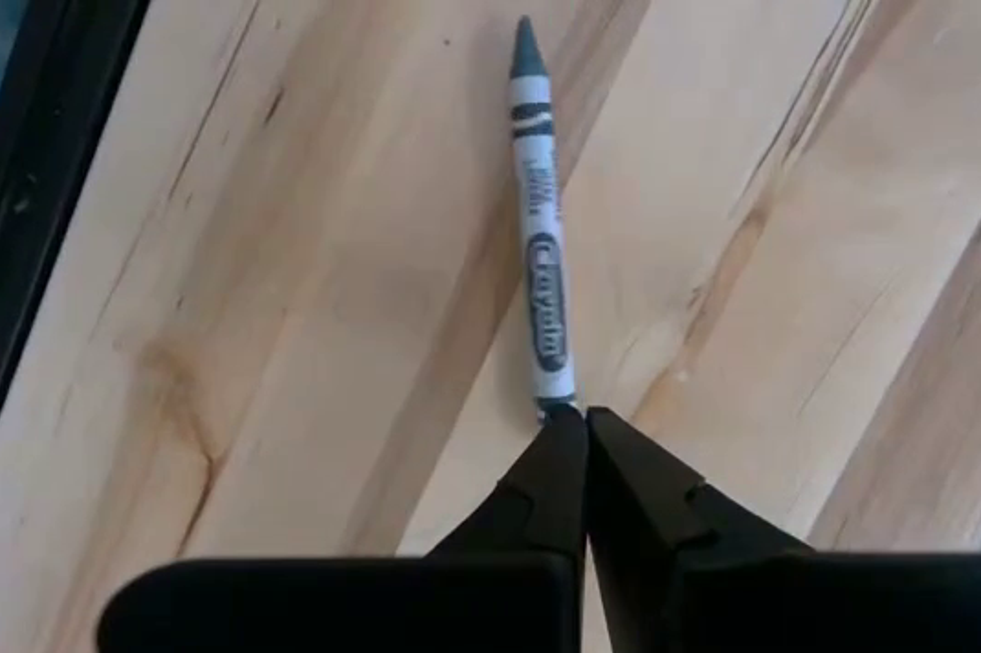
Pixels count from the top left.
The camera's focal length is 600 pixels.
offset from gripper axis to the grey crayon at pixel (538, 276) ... 10 millimeters to the left, 23 millimeters up
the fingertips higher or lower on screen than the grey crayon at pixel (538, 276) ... lower
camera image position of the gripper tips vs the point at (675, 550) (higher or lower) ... higher
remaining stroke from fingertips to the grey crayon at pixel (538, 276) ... 24 millimeters
